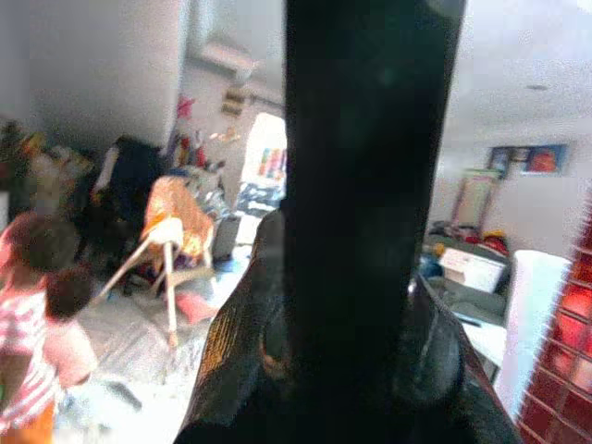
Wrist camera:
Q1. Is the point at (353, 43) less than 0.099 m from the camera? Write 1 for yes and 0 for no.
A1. 1

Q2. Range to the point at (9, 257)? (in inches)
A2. I'd say 38.2 in.

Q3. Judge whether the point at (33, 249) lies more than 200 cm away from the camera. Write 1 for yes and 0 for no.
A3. 0

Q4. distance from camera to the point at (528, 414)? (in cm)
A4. That's 57.1 cm.

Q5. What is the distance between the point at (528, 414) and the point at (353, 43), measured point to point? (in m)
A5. Roughly 0.698 m in a straight line.

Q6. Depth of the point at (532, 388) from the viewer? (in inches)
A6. Looks like 22.5 in.

